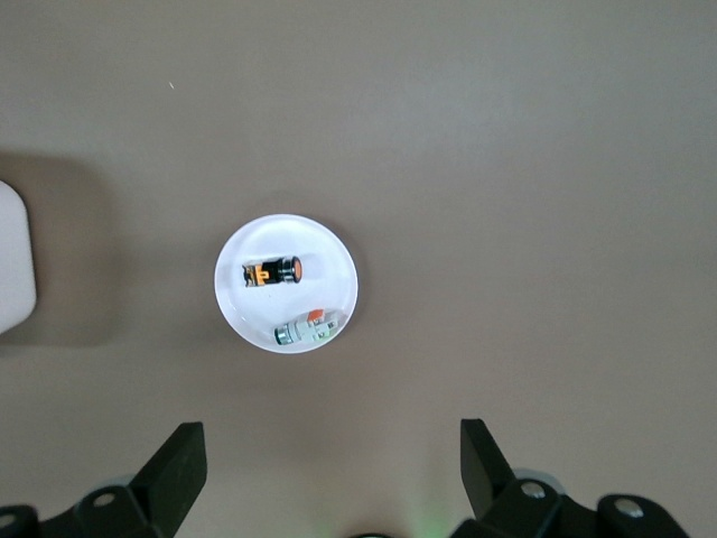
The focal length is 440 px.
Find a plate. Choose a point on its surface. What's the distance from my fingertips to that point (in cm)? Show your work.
Where the fingertips would meet: at (332, 428), depth ≈ 16.4 cm
Plate: at (258, 308), depth ≈ 57.7 cm
Ahead = object depth - fingertip depth = 57.7 - 16.4 = 41.3 cm
Right of the fingertips ≈ -12.6 cm
Down from the fingertips ≈ -0.9 cm
Total distance = √(ahead² + right² + down²) = √(41.3² + (-12.6)² + (-0.9)²) = 43.2 cm
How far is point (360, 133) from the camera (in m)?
0.53
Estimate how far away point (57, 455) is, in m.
0.64
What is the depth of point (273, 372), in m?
0.60
